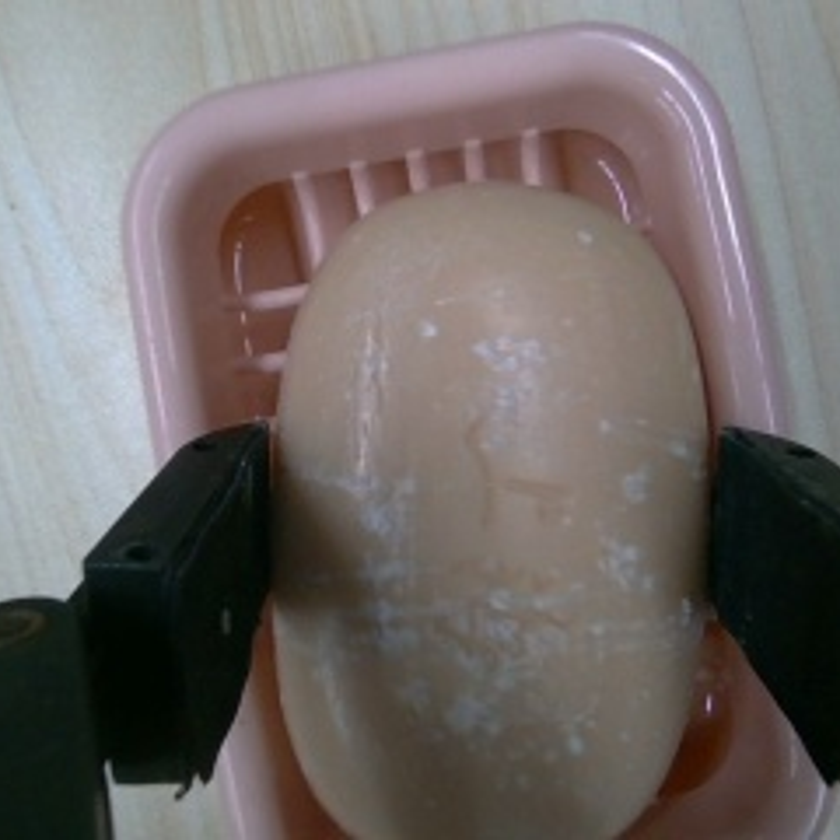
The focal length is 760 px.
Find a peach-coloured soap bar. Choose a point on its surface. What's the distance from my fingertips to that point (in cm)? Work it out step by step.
Where the fingertips would meet: pixel (475, 463), depth ≈ 11.2 cm
Peach-coloured soap bar: pixel (491, 558), depth ≈ 6.8 cm
Forward = object depth - fingertip depth = 6.8 - 11.2 = -4.4 cm
Right of the fingertips ≈ -0.2 cm
Down from the fingertips ≈ 0.6 cm
Distance = √(forward² + right² + down²) = √((-4.4)² + (-0.2)² + 0.6²) = 4.4 cm
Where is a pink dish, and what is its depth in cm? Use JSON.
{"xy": [572, 110], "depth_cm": 10.5}
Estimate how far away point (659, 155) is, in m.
0.10
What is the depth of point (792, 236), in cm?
13.4
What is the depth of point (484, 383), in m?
0.07
